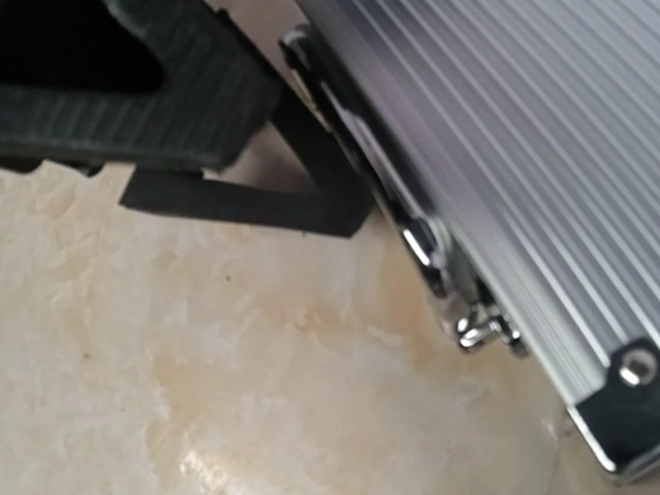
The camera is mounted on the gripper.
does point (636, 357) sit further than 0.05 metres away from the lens Yes.
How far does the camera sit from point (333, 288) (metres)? 0.211 metres.
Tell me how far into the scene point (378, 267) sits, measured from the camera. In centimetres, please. 20.7 centimetres.
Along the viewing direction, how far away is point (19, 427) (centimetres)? 25.1 centimetres.
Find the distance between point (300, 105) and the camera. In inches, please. 7.3 inches.
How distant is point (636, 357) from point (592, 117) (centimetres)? 5.0 centimetres.
